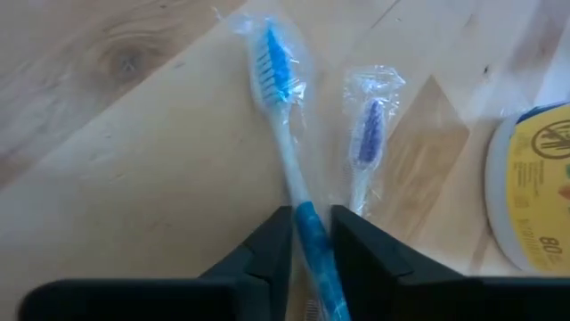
<question>i need the depth for the blue toothbrush at x=287, y=142
Measure in inches. Round it.</question>
<answer>Roughly 4 inches.</answer>
<question>Looking through the gripper camera, what's the vertical distance between the gripper's aim line and the blue toothbrush at x=287, y=142 (inches)? Round it.</question>
<answer>Estimate: 1 inch up.</answer>
<question>Should the TCP slide left or right to align with the blue toothbrush at x=287, y=142?</question>
<answer>The blue toothbrush at x=287, y=142? left.</answer>
